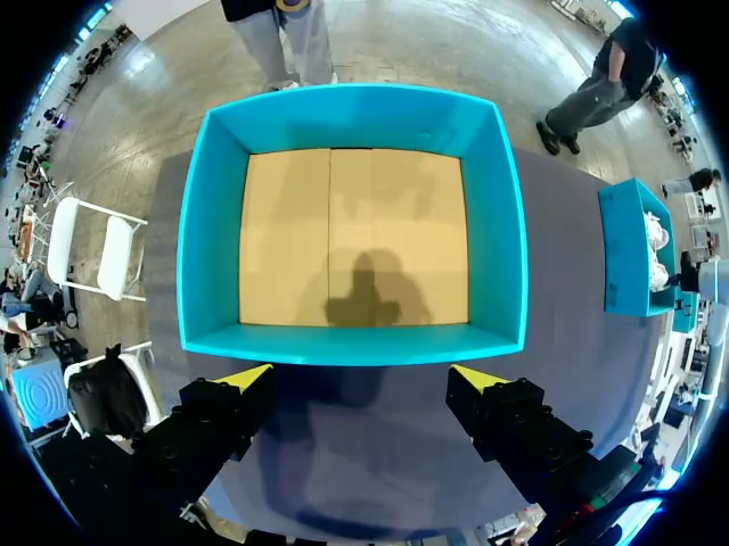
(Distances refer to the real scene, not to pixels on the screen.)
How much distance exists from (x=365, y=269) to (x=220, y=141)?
280mm

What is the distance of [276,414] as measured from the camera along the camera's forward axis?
343 millimetres

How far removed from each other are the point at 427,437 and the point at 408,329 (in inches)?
8.51

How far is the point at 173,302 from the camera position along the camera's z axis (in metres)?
0.346

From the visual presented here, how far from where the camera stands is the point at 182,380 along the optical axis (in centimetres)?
34.5

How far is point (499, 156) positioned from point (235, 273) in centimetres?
39.5

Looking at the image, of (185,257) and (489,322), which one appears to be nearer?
(185,257)

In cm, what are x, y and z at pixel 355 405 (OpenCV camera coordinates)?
(-1.1, 20.1, 34.4)

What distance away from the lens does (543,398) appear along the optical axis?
13.66 inches

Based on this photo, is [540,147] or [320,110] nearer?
[320,110]

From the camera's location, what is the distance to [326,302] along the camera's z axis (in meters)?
0.340

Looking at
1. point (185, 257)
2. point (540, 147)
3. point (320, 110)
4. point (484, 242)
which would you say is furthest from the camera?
point (540, 147)

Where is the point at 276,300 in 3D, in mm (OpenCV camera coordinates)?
(-127, 33, 339)

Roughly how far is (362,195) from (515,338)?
27.9cm

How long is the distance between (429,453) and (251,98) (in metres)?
0.615

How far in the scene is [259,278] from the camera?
1.113 feet

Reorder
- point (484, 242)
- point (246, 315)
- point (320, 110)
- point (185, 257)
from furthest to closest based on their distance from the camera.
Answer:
point (246, 315) > point (484, 242) > point (320, 110) > point (185, 257)

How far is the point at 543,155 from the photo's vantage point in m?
0.352

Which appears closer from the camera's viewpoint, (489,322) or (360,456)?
(489,322)

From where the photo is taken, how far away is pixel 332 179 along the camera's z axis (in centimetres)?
34.1

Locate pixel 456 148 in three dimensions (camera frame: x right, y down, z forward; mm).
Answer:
(146, -204, 317)

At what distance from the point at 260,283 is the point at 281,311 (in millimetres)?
53

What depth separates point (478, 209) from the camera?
11.79 inches
